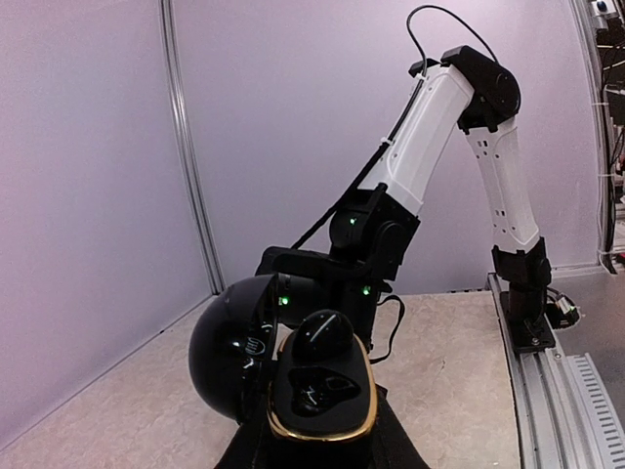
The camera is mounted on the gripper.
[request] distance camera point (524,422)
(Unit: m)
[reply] roughly 0.307 m
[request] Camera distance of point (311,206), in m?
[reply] roughly 0.833 m
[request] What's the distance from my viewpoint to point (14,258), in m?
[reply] roughly 0.449 m
